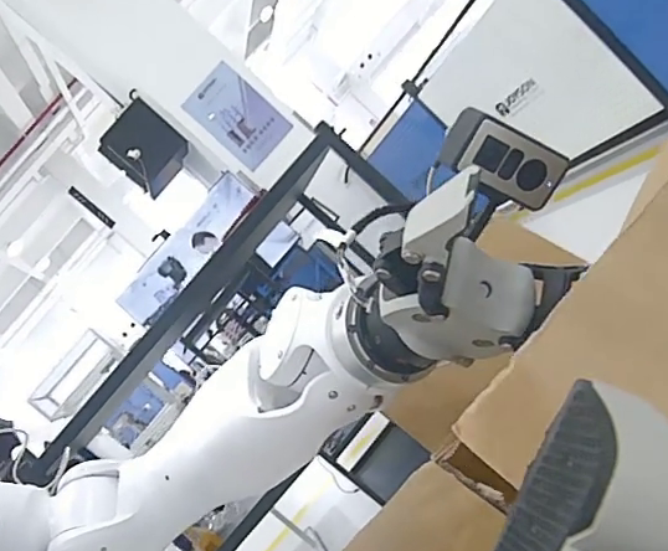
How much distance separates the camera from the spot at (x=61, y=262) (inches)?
223.6 inches
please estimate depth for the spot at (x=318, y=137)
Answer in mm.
1053 millimetres
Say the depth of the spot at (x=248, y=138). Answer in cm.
426.4 centimetres
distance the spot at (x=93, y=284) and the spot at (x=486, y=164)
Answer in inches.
230.6 inches
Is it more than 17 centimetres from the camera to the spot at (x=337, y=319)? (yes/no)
yes
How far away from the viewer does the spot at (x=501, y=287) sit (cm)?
31.7 centimetres
